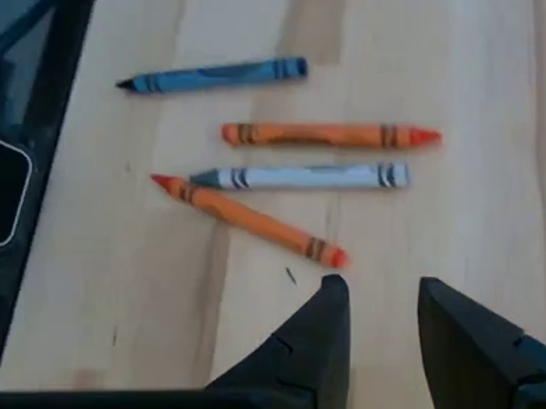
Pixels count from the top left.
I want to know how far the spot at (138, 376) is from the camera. 7.4in
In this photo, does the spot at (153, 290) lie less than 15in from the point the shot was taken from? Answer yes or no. yes
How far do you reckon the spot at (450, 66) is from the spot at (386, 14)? 1.6in
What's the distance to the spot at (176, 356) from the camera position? 7.3in
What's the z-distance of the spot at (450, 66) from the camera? 7.3in
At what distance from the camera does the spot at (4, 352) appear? 8.3in
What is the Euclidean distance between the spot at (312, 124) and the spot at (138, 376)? 4.9in
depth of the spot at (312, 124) 7.8in
